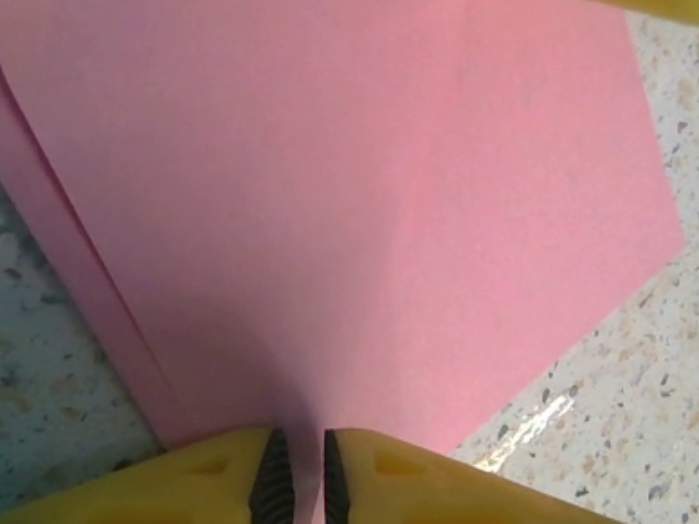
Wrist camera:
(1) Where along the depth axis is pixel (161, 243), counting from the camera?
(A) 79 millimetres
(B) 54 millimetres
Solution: (A)
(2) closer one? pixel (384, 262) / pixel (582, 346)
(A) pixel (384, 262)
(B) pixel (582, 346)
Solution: (A)
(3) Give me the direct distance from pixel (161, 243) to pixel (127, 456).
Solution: 26 millimetres
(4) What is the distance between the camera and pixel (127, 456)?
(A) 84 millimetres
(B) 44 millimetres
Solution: (A)
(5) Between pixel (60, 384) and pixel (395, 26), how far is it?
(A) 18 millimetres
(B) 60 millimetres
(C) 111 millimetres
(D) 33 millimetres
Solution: (B)
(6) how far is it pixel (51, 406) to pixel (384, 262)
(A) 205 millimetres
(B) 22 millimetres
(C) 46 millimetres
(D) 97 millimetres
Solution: (C)
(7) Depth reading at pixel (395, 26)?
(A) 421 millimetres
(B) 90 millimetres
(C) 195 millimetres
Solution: (B)
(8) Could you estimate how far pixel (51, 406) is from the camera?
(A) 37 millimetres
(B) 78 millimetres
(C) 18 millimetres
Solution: (B)
